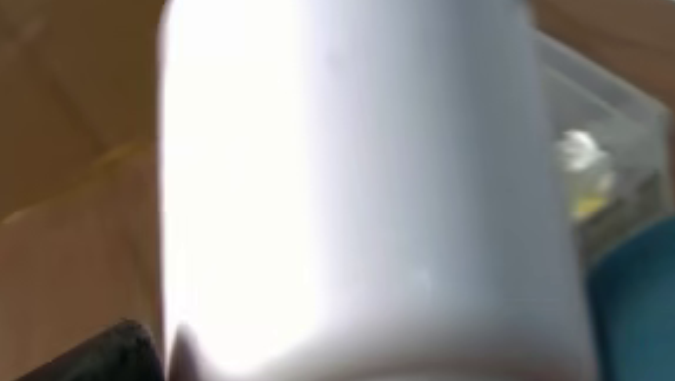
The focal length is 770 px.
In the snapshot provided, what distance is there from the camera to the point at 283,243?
0.101 metres

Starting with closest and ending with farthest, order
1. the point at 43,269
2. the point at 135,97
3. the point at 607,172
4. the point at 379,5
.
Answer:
the point at 379,5, the point at 607,172, the point at 43,269, the point at 135,97

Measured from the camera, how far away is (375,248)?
3.83 inches

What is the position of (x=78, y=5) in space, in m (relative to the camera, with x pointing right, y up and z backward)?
(-0.295, 0.218, -0.947)

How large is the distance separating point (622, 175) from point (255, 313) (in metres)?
0.419

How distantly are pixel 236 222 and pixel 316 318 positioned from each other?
0.76 inches

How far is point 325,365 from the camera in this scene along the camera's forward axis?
94 millimetres

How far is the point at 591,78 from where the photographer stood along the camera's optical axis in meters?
0.556

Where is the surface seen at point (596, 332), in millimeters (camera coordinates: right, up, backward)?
(161, -90, -467)

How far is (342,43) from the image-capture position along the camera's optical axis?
11.4cm

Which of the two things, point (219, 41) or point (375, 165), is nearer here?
point (375, 165)

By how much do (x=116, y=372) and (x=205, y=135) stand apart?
39mm

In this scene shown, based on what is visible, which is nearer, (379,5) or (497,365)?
(497,365)

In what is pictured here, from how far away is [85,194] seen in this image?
98.5 centimetres

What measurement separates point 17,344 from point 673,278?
613 mm

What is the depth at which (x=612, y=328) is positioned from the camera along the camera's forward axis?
1.540ft

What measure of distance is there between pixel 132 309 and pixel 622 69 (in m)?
0.504

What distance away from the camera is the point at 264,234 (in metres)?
0.103

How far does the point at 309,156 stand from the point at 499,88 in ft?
0.106

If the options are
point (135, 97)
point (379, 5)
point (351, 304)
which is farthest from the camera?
point (135, 97)

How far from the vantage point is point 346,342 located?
9.3 cm

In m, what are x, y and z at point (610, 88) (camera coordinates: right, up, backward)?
(0.198, 0.073, -0.529)

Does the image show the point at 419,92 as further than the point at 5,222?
No
